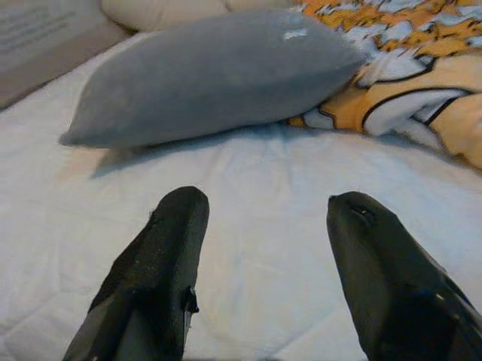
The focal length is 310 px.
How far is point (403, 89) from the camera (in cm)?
33.4
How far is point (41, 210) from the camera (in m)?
0.413
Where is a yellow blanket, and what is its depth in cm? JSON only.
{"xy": [417, 90], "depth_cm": 32.4}
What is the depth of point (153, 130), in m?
0.419
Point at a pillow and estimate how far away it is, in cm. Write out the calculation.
Position in the image: (223, 73)
Edges: (79, 101), (353, 48)
Size in pixels = sqrt((353 - 79)**2 + (101 - 48)**2) = 279 px
Physical size ~ 36.7 cm
Distance from the camera = focal length * physical size / size in pixels = 310 * 36.7 / 279 = 40.8 cm
